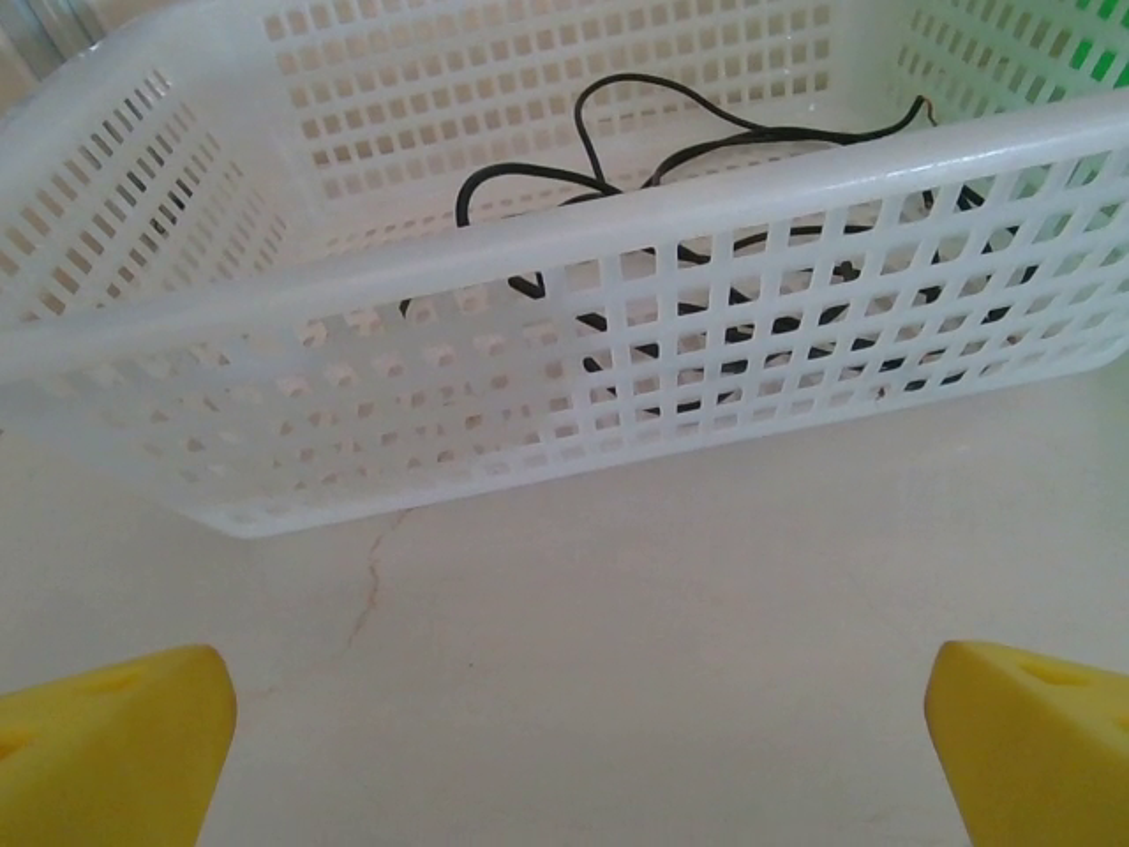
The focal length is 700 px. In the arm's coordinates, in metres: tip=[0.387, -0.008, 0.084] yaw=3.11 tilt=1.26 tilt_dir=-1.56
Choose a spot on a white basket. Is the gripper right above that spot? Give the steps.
White basket: at (244, 172)
Spot straight below the gripper: (626, 837)
Error right in the picture ~ -0.139 m
Error up in the picture ~ 0.235 m
Picture right, in the arm's axes = (cos(yaw), sin(yaw)) = (cos(3.11), sin(3.11)) = (-1.000, 0.032)
Picture up, in the arm's axes = (-sin(yaw), cos(yaw)) = (-0.032, -1.000)
Move = error right * picture right + error up * picture up = -0.139 * (-1.000, 0.032) + 0.235 * (-0.032, -1.000) = (0.131, -0.239) m
Goal = tip + move = (0.387, -0.008) + (0.131, -0.239) = (0.518, -0.247) m
Length of the move = sqrt(0.131**2 + (-0.239)**2) = 0.273 m
Lined up (within 0.02 m)? 0.273 >= 0.02, so no
